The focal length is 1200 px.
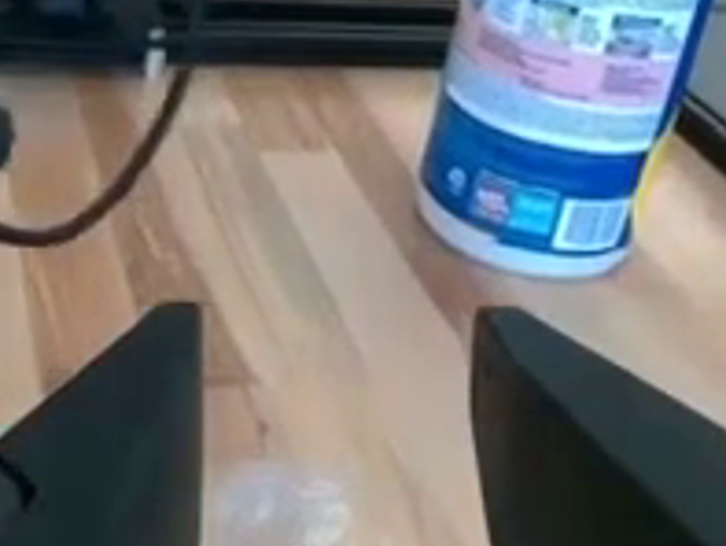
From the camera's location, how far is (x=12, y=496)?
0.227 feet

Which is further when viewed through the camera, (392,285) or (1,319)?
(392,285)

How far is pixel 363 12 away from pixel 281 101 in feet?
0.414

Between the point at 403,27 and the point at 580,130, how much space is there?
0.883 feet

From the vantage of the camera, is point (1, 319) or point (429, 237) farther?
point (429, 237)

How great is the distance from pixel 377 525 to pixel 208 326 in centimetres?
11.8

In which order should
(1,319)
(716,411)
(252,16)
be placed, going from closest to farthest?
(1,319)
(716,411)
(252,16)

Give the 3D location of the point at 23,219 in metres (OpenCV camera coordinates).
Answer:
(-0.154, -0.024, 0.531)

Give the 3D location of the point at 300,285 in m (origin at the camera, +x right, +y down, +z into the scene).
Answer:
(-0.029, 0.005, 0.533)

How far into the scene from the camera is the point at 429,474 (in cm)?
44.7

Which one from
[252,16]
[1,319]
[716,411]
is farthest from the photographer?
[252,16]

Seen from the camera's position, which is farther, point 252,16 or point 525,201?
point 252,16

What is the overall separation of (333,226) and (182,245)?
0.255ft

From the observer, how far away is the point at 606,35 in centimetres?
50.6

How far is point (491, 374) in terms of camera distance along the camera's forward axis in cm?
9.9

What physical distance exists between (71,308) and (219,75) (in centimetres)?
25.4

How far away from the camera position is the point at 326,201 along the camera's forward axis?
0.596m

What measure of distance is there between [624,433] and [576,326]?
0.473 m

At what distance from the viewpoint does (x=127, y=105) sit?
2.113ft

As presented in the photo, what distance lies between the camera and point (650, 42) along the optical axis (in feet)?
1.678

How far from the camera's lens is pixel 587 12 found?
1.647 feet

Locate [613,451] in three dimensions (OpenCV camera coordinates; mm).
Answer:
(15, 11, 78)

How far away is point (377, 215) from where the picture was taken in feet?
1.957
